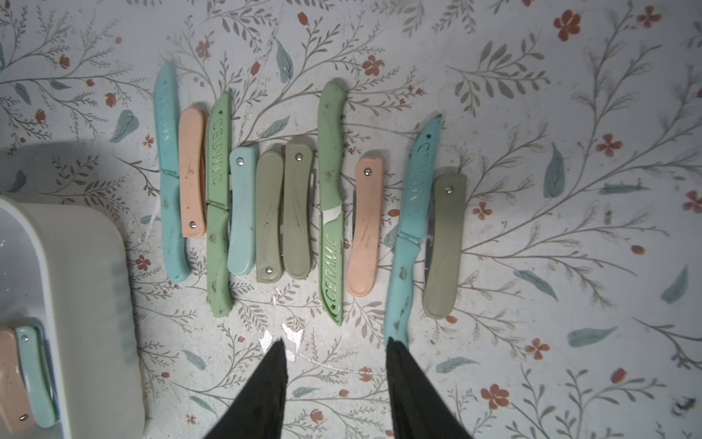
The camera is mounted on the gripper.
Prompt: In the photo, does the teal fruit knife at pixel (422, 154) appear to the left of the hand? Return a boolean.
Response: false

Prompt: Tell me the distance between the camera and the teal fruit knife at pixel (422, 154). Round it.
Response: about 18 centimetres

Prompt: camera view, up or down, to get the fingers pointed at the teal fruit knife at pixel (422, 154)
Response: up

